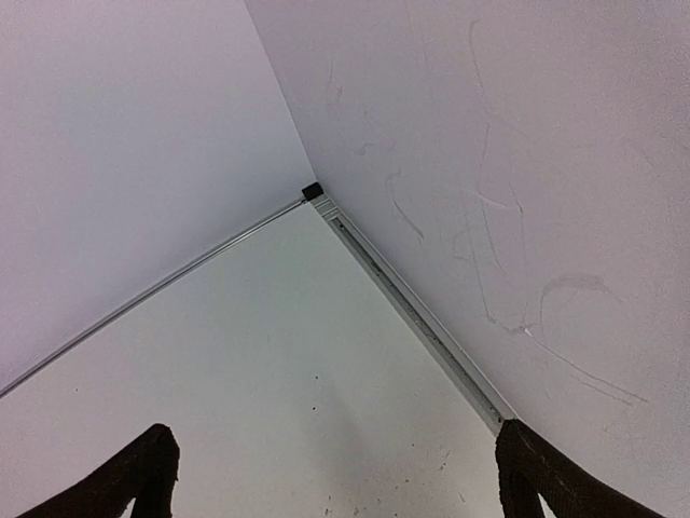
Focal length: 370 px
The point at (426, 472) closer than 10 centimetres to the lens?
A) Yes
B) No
B)
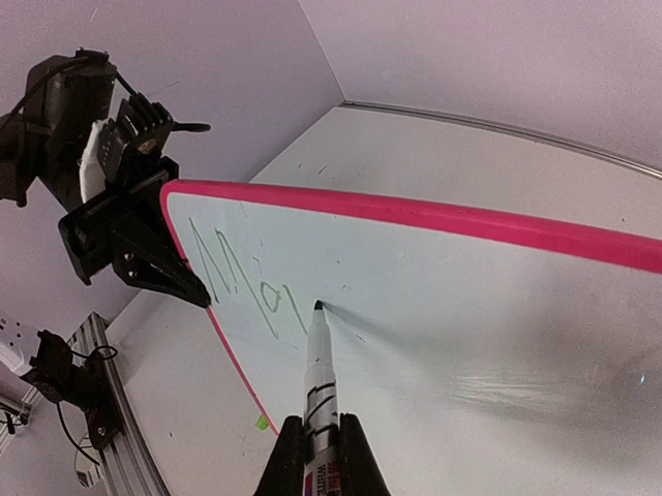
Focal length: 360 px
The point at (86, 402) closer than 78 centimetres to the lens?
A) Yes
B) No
A)
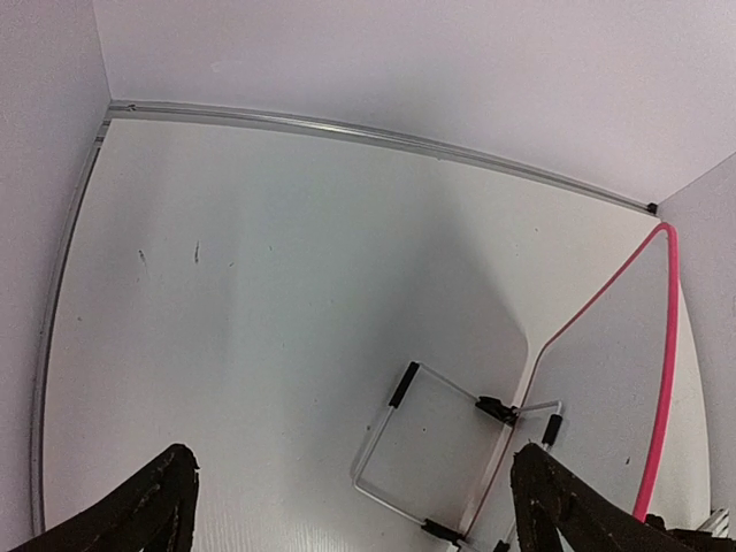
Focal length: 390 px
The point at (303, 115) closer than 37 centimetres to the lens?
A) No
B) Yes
A)
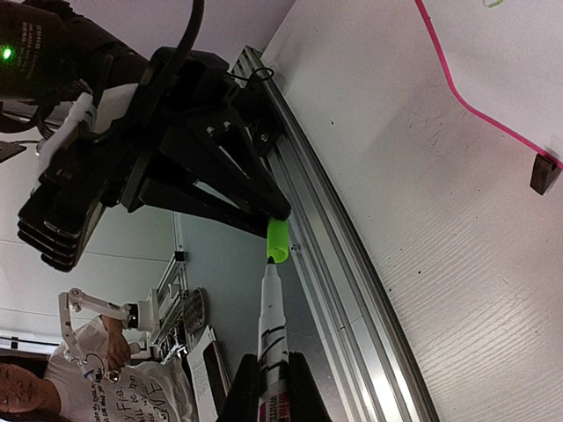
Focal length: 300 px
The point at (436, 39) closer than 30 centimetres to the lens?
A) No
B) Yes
B)
